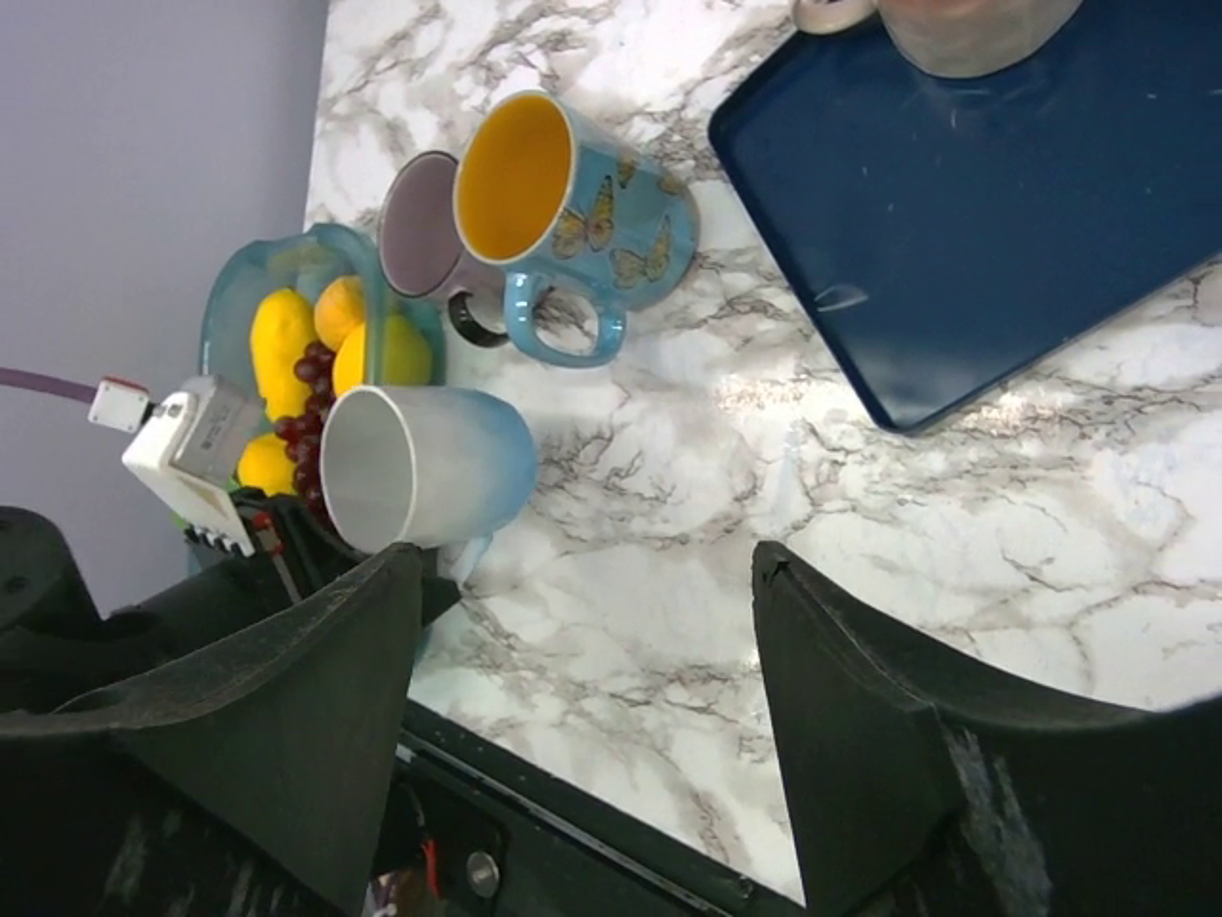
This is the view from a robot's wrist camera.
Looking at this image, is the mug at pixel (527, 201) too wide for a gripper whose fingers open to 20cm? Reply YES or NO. NO
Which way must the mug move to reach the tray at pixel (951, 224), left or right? right
